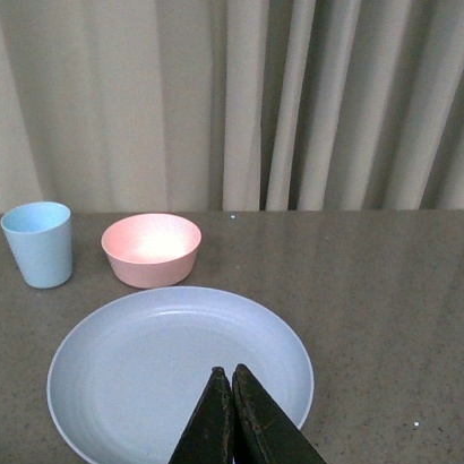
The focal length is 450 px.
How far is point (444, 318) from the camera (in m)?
0.483
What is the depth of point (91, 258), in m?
0.589
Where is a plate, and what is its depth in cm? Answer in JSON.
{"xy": [130, 368], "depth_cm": 41.2}
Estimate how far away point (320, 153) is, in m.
0.649
